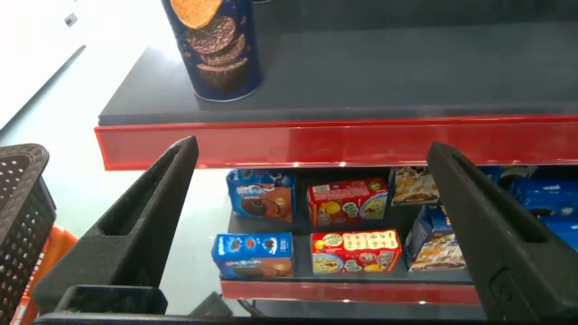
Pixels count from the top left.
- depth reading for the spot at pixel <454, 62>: 27.2 cm
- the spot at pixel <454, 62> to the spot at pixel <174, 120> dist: 25.8 cm
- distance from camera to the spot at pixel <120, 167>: 26.4 cm
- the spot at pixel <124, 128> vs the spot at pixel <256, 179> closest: The spot at pixel <124, 128>
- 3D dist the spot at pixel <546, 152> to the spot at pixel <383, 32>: 18.8 cm
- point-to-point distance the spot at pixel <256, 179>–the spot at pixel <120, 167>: 28.7 cm
